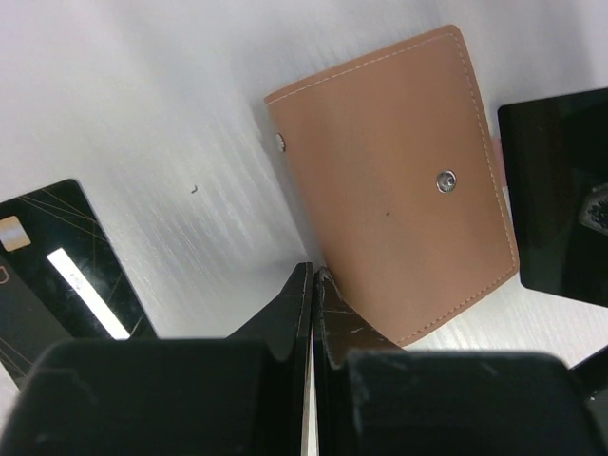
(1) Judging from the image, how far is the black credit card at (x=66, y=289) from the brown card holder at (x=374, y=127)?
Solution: 126 mm
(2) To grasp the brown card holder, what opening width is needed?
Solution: 77 mm
